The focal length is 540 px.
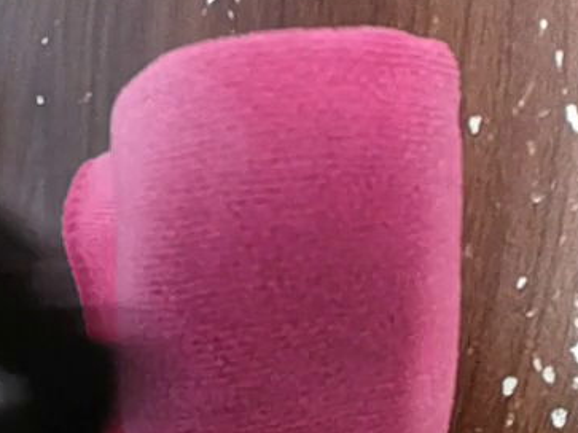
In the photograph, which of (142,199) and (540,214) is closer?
(142,199)

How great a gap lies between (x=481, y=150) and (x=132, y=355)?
79 mm

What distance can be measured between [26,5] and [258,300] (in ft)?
0.56

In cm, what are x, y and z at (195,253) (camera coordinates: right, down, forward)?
(-1.2, 0.5, 6.6)

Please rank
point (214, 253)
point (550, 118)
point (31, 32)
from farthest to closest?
point (31, 32)
point (550, 118)
point (214, 253)

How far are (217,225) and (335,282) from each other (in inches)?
0.64

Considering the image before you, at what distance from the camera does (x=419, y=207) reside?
7.0 cm

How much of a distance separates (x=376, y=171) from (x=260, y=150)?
15mm

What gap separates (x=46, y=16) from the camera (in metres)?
0.17

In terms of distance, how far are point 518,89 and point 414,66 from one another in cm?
4.5

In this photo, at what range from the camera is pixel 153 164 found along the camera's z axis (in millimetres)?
69

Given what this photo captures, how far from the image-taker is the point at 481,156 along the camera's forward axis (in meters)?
0.11

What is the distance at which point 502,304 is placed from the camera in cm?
10.4

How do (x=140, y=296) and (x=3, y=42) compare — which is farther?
(x=3, y=42)

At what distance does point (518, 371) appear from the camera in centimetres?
10.2

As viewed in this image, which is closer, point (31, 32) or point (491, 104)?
point (491, 104)

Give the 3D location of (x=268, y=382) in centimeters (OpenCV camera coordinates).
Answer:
(-0.3, 2.1, 6.5)

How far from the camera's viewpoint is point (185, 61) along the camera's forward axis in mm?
69

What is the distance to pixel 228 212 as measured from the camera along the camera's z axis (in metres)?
0.07

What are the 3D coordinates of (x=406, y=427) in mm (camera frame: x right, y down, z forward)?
(17, 29, 69)

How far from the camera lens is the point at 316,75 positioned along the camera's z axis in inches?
2.65

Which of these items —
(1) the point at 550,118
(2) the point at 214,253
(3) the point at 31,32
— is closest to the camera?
(2) the point at 214,253
